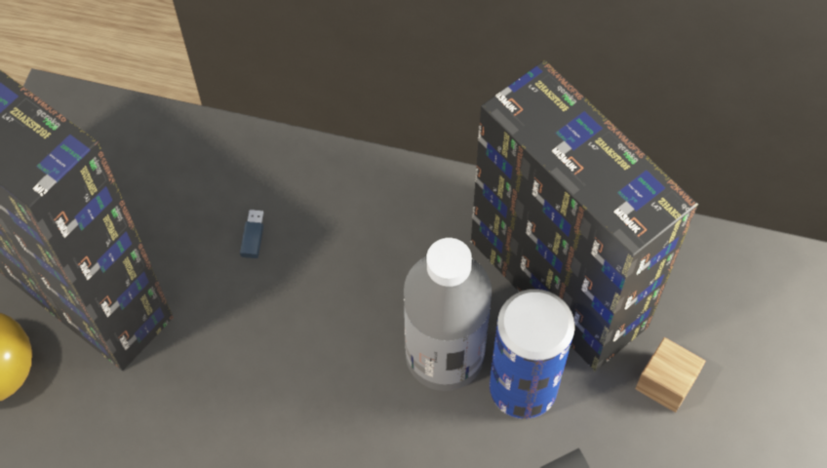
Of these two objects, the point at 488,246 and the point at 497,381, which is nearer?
the point at 497,381

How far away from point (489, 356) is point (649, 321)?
0.428 ft

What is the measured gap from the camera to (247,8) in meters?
1.498

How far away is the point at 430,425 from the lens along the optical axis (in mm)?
1013

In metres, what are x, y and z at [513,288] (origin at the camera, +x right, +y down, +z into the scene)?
(0.082, 0.044, 1.065)

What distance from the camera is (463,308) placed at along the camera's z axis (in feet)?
2.978

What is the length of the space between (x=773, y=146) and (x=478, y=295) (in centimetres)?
68.4

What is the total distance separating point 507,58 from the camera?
4.773ft

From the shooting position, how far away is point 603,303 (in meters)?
0.934

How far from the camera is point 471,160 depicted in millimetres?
1674

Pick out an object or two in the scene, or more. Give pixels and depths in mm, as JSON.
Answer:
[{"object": "bottle", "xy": [446, 316], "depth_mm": 909}, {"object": "box", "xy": [575, 210], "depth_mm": 874}]

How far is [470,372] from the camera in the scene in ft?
3.306

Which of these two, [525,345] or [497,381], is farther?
[497,381]

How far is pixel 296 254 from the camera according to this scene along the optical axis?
108.0 centimetres

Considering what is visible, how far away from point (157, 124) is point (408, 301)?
33.8 cm

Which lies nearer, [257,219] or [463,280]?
[463,280]

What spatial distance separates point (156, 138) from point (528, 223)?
0.360m

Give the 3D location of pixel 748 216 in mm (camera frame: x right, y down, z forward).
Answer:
(417, -21, 1624)
